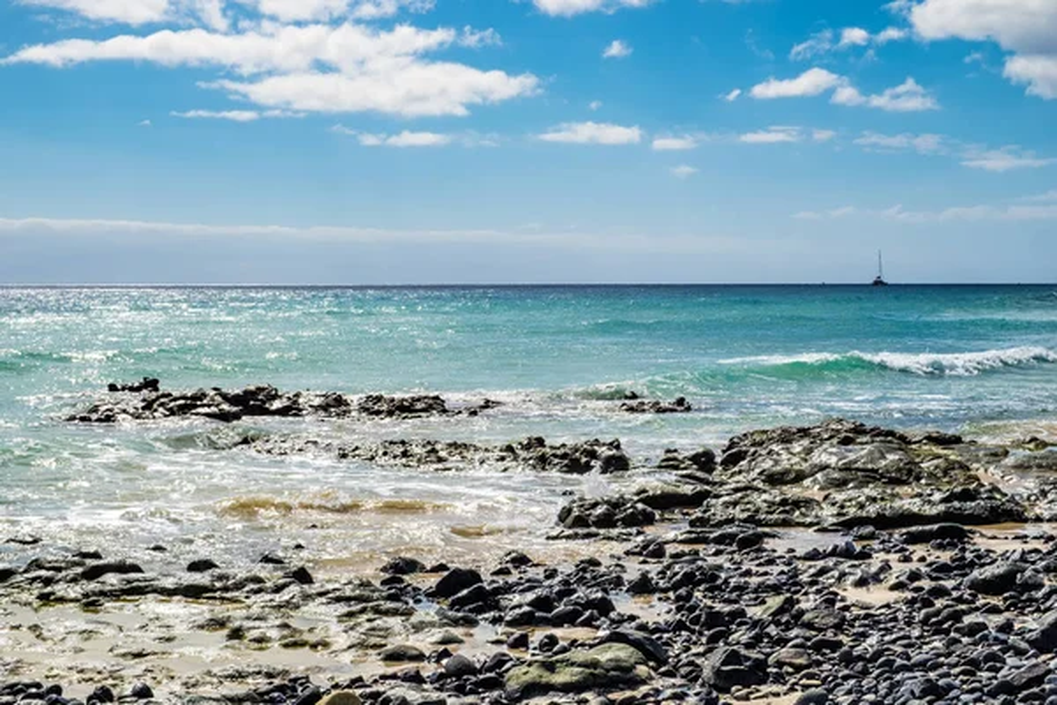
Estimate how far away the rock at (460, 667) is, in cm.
847.7
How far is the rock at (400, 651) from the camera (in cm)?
910.9
